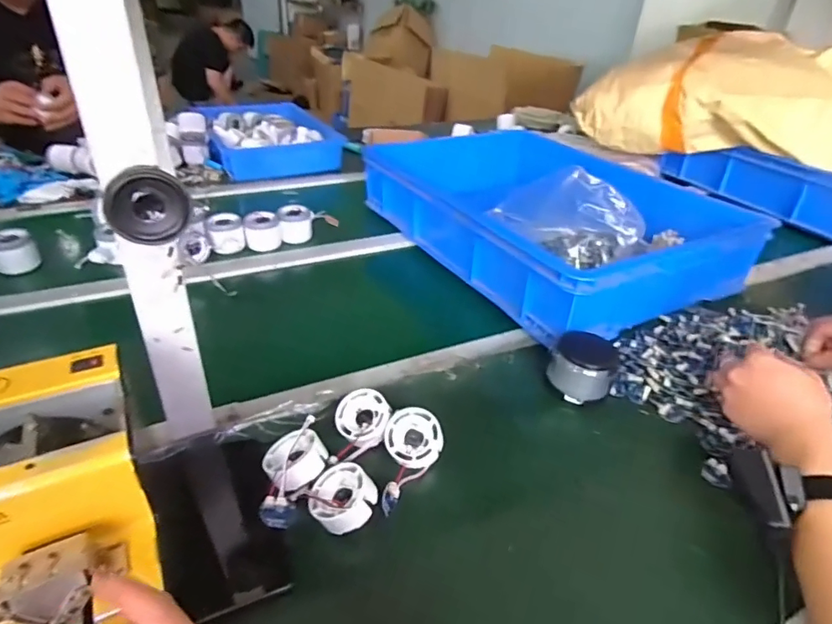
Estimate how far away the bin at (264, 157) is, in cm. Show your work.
Edges: (209, 146), (345, 139)
Real size ≈ 34.9 cm
Size in the image = sqrt((345 - 209)^2 + (146 - 139)^2) = 136 px
Focal length ≈ 500 px
Distance = focal length * real size / size in the image = 500 * 34.9 / 136 = 128.3 cm
